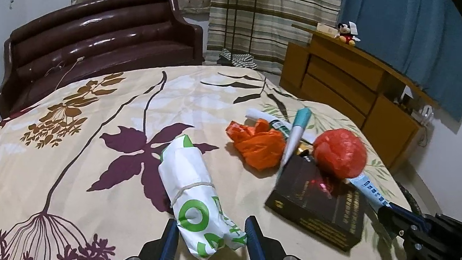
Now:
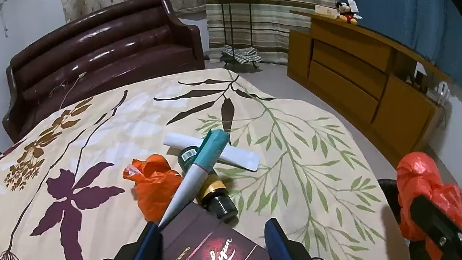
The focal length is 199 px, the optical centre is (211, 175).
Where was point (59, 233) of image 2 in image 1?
[141, 186]
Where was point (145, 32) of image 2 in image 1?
[148, 26]
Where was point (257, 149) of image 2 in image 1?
[310, 132]
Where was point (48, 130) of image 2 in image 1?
[74, 96]
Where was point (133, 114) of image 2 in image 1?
[186, 91]
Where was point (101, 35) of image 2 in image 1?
[105, 22]
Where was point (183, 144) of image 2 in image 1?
[265, 118]
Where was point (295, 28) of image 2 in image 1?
[294, 41]
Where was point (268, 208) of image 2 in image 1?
hidden
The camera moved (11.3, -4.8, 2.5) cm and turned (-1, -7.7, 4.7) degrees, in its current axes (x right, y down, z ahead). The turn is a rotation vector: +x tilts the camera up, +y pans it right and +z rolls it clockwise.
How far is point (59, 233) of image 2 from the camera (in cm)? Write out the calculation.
Same point in image 1: (141, 186)
Lens distortion: too large to triangulate
Depth by eye ≈ 14.7 cm
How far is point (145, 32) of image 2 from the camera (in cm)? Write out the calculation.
Same point in image 1: (148, 26)
Lens distortion: too large to triangulate
Depth by eye ≈ 157.1 cm
